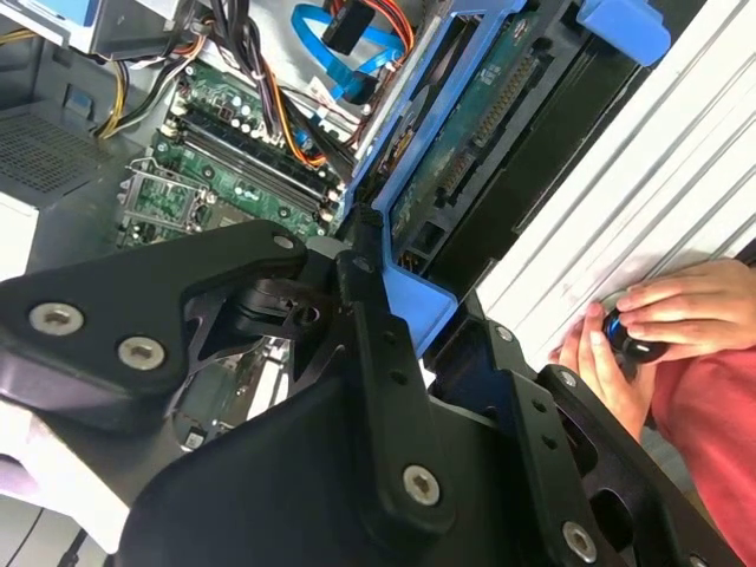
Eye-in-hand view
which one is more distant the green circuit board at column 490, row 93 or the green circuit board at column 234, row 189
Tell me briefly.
It would be the green circuit board at column 234, row 189.
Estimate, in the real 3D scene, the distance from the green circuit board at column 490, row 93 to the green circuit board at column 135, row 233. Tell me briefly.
Estimated: 0.418 m.
